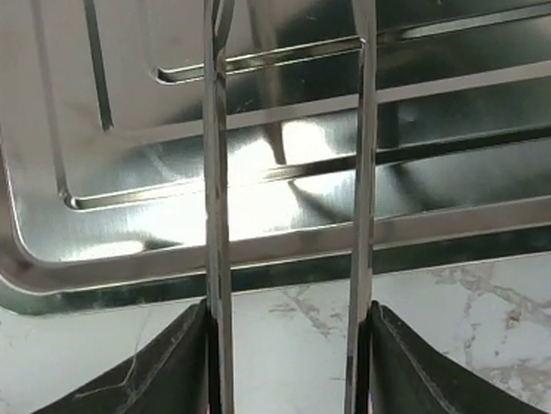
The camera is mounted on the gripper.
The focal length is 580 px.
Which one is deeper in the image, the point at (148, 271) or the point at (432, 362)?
The point at (148, 271).
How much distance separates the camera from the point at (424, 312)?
21.4 centimetres.
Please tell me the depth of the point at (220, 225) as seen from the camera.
22.6 centimetres.
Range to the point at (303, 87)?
22.3 centimetres.
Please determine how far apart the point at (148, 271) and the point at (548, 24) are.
17.5 centimetres.
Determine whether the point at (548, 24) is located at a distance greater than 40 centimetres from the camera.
No.
